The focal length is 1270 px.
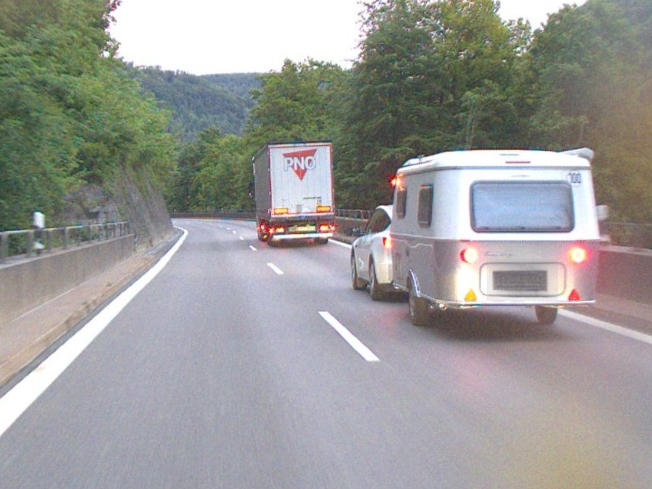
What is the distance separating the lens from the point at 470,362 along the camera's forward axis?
13082 mm

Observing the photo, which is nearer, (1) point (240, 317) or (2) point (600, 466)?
(2) point (600, 466)

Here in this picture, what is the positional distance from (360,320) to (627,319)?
3635 mm

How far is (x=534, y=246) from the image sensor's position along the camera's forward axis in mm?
14539

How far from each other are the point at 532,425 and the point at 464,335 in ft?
17.7

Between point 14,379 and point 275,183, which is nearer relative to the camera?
point 14,379

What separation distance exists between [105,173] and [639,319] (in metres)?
34.4

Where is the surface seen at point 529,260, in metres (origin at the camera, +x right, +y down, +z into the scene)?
(2.30, 0.17, 14.56)

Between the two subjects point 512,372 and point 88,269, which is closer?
point 512,372

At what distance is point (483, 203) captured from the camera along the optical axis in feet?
47.8

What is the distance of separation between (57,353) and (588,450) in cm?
708

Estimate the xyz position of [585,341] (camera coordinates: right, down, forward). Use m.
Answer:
(3.04, 1.08, 15.10)

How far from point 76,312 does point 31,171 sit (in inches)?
720

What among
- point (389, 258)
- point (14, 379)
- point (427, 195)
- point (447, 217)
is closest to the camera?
point (14, 379)

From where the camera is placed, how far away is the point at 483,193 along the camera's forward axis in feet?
47.9

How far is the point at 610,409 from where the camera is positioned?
10.1m

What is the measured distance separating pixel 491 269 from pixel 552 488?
24.2 feet

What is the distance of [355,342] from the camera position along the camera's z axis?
15.1 m

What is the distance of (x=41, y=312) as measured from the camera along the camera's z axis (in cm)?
1785

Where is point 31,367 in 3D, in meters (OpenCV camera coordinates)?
(-2.91, 1.17, 12.39)

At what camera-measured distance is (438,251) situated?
15.6 metres

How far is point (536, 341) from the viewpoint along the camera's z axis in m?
14.9

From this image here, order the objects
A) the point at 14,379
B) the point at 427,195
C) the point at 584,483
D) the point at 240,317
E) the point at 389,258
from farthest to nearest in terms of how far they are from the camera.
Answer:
the point at 389,258
the point at 240,317
the point at 427,195
the point at 14,379
the point at 584,483
